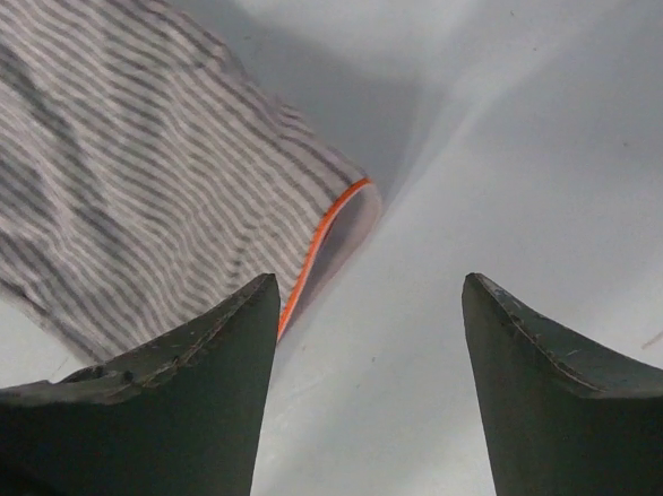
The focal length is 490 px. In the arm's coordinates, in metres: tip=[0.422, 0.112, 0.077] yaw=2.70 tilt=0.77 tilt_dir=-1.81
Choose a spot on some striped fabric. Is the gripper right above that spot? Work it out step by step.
Striped fabric: at (117, 181)
Where the gripper would land: (398, 248)
Error right in the image: about -0.134 m
Error up in the image: about 0.028 m
Image right, in the arm's axes = (cos(yaw), sin(yaw)) = (cos(2.70), sin(2.70)) = (-0.904, 0.427)
Image up, in the arm's axes = (-sin(yaw), cos(yaw)) = (-0.427, -0.904)
Move = error right * image right + error up * image up = -0.134 * (-0.904, 0.427) + 0.028 * (-0.427, -0.904) = (0.109, -0.083) m
Goal = tip + move = (0.422, 0.112) + (0.109, -0.083) = (0.531, 0.029) m
Distance to move = sqrt(0.109^2 + (-0.083)^2) = 0.137 m
Lined up (within 0.02 m)? 0.137 >= 0.02, so no
